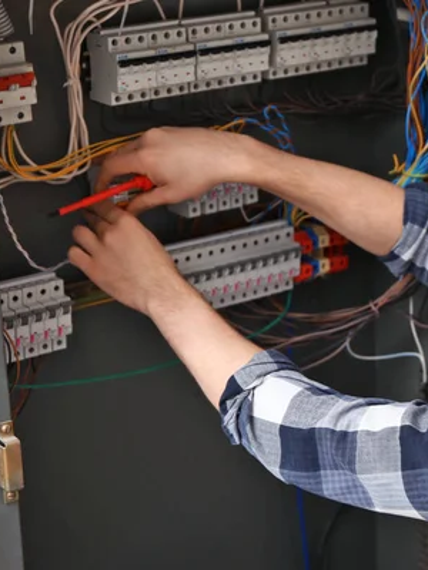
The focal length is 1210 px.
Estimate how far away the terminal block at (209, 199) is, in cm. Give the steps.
Opposite edges: (168, 208), (258, 190)
Actual size ≈ 17.3 cm
Size in the image = sqrt((258 - 168)^2 + (208 - 190)^2) = 92 px
Depth = focal length * actual size / size in the image = 1210 * 17.3 / 92 = 227.5 cm
